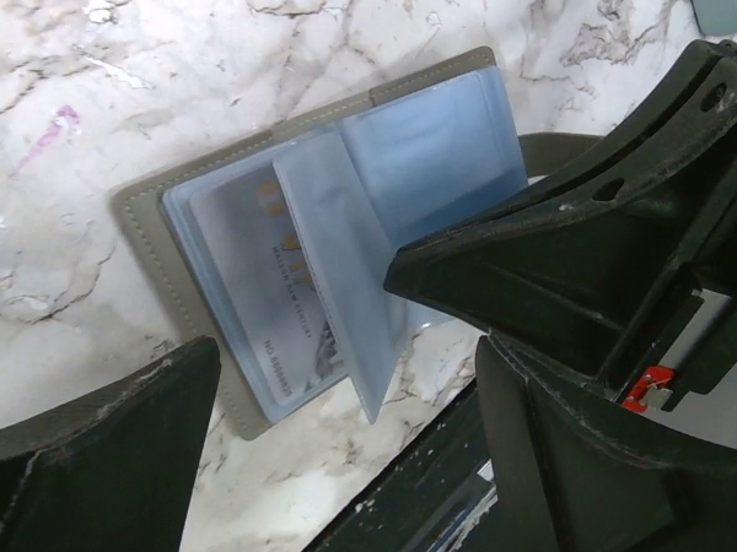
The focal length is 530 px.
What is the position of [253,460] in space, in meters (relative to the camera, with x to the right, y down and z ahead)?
(-0.046, 0.074, 0.213)

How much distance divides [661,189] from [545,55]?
0.506 ft

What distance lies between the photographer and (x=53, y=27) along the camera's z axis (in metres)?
0.153

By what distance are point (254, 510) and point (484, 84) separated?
7.62 inches

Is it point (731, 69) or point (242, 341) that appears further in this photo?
point (242, 341)

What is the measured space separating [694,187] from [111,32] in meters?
0.173

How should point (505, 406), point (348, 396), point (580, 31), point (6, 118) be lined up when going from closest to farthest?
point (505, 406) < point (6, 118) < point (348, 396) < point (580, 31)

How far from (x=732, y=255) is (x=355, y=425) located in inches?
6.31

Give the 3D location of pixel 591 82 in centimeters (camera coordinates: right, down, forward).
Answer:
(12.3, -10.7, 29.1)

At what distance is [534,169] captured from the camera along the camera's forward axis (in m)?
0.248

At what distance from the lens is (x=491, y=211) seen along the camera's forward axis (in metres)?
0.180

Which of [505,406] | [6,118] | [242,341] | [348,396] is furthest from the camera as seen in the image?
[348,396]

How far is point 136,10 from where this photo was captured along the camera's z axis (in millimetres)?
164

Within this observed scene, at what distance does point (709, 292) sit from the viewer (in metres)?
0.140

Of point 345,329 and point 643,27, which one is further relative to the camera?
point 643,27

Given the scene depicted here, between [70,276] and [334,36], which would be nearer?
[70,276]

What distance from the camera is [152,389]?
10.2 cm

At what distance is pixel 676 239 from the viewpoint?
0.144 meters

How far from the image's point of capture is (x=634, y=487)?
6.2 centimetres

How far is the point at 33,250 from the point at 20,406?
0.049m

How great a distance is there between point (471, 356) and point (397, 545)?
103 mm

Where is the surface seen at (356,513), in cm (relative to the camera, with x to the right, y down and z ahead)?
(-0.5, 11.2, 25.0)

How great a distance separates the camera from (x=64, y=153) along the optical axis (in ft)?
0.523
